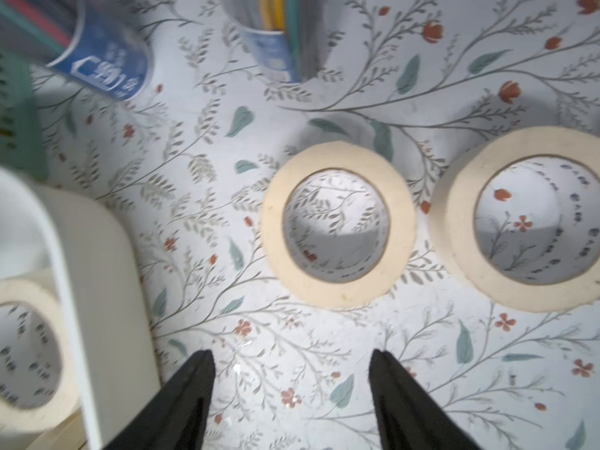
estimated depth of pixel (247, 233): 24.1 centimeters
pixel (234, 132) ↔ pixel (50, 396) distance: 26.2 centimeters
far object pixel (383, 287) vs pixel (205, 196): pixel (205, 196)
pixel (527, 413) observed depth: 21.4 centimeters
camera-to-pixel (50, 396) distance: 20.8 centimeters
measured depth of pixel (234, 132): 23.7 centimeters
